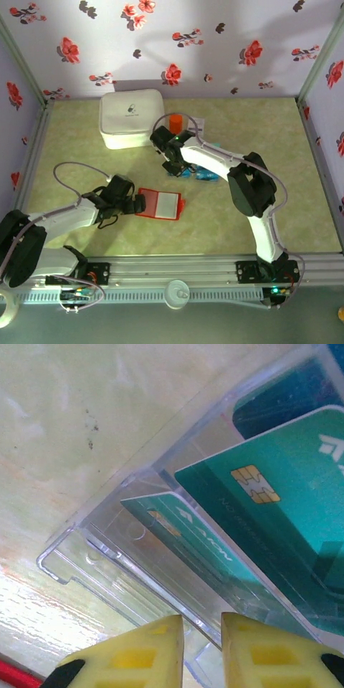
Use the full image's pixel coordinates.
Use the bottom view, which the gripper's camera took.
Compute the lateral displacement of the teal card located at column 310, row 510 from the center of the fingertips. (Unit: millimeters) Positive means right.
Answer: 22
